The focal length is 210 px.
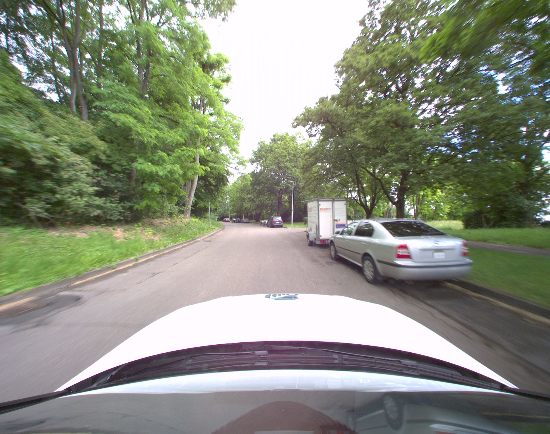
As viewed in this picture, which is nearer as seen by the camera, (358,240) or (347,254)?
(358,240)

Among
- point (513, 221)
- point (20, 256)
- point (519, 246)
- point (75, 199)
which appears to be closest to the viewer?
point (20, 256)

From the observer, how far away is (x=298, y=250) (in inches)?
358

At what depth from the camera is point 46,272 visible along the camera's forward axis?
14.5 ft

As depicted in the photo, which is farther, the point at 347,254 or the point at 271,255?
the point at 271,255

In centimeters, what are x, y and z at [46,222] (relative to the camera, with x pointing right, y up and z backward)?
(-786, -23, -696)

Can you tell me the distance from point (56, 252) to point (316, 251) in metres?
8.28

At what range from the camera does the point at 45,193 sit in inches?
302

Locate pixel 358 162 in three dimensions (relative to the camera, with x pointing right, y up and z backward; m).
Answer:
(3.01, 2.00, -7.74)

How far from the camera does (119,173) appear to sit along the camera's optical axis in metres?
9.37

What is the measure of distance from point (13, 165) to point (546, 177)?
1260 inches

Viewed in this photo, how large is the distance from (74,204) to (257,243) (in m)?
7.49

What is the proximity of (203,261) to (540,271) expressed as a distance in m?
8.95

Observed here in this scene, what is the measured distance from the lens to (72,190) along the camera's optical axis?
6.54m

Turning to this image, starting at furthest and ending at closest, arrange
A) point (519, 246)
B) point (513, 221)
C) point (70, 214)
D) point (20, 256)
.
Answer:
point (513, 221) → point (519, 246) → point (70, 214) → point (20, 256)

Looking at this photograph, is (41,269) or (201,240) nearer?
(41,269)

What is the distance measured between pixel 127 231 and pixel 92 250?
3.26 meters

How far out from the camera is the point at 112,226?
9.25m

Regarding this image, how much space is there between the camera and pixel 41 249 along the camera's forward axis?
5485 millimetres

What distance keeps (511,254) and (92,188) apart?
49.9 feet

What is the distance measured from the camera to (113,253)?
6532 mm

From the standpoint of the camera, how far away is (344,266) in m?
6.22

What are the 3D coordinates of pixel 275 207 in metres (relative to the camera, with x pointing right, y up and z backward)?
(-0.92, 2.08, -53.12)
